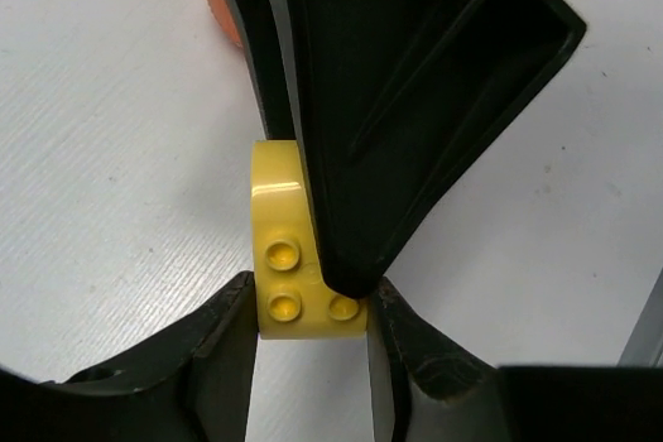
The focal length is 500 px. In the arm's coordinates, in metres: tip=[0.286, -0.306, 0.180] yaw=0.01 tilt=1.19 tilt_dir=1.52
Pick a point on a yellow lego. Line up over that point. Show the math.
Yellow lego: pixel (297, 306)
Spot straight below the gripper: (313, 284)
Gap right in the picture ≈ -0.005 m
Gap up in the picture ≈ -0.008 m
Picture right, in the arm's axes = (cos(yaw), sin(yaw)) = (cos(0.01), sin(0.01)) = (1.000, 0.010)
Picture up, in the arm's axes = (-sin(yaw), cos(yaw)) = (-0.010, 1.000)
Move = gap right × picture right + gap up × picture up = -0.005 × (1.000, 0.010) + (-0.008) × (-0.010, 1.000) = (-0.005, -0.008) m
Goal = tip + move = (0.286, -0.306) + (-0.005, -0.008) = (0.281, -0.314) m
Distance to move = √((-0.005)² + (-0.008)²) = 0.009 m
Lined up already (within 0.02 m)? 0.009 < 0.02, so yes
